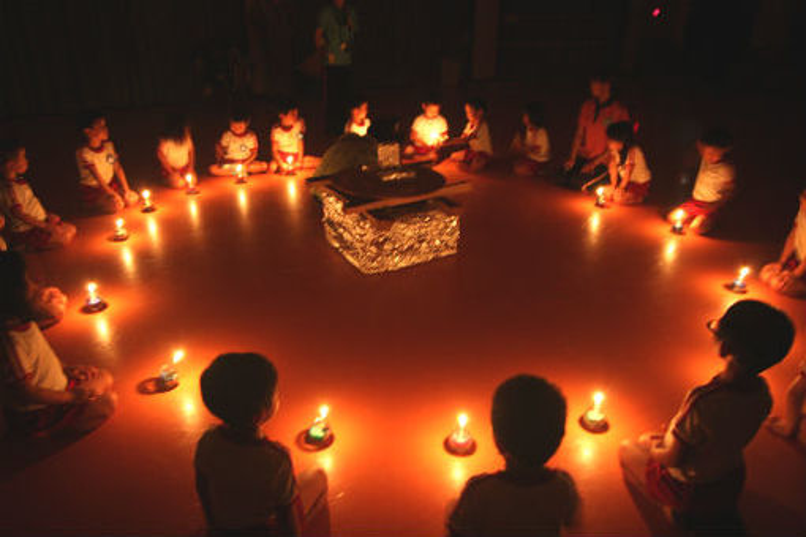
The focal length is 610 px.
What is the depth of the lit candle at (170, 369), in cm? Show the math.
Endpoints: (176, 349), (166, 391)
True span ≈ 22.6 cm
Span in the image = √((176 - 166)² + (391 - 349)²) = 43 px
Depth = focal length × true span / span in the image = 610 × 22.6 / 43 = 320.6 cm
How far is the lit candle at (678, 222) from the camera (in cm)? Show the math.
Endpoints: (680, 207), (676, 234)
True span ≈ 22.1 cm
Span in the image = √((680 - 676)² + (234 - 207)²) = 27 px
Depth = focal length × true span / span in the image = 610 × 22.1 / 27 = 499.3 cm
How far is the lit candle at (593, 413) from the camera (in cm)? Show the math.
Endpoints: (596, 390), (596, 434)
True span ≈ 20.6 cm
Span in the image = 434 - 390 = 44 px
Depth = focal length × true span / span in the image = 610 × 20.6 / 44 = 285.6 cm
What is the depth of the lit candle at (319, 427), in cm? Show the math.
Endpoints: (329, 407), (308, 446)
True span ≈ 20.5 cm
Span in the image = √((329 - 308)² + (446 - 407)²) = 44 px
Depth = focal length × true span / span in the image = 610 × 20.5 / 44 = 284.2 cm
